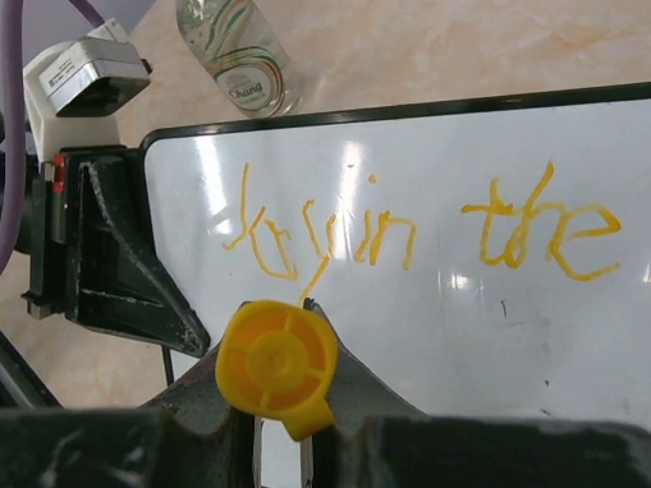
The spot at <576, 203> appears at a camera distance of 0.19 m.
For the spot at <627, 194> versus the spot at <495, 454>, the deeper object is the spot at <627, 194>.
Along the camera's viewing axis, the spot at <278, 339> is 0.08 m out.
Seen from the camera, the spot at <252, 45> lies at a depth of 0.40 m.
Of the spot at <521, 28> and the spot at <617, 222>, the one nearer the lens is the spot at <617, 222>.
The spot at <278, 339> and the spot at <495, 454> sit about 0.05 m from each other.
The real-world distance between the spot at <576, 203> and the spot at <252, 45> is approximately 0.30 m.
